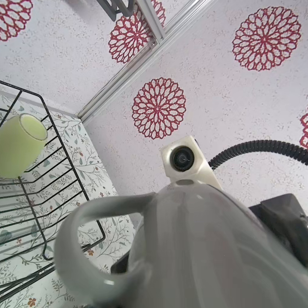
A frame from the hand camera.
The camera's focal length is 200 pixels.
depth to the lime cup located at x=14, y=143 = 35.8 centimetres
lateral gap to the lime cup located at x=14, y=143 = left 19.8 centimetres
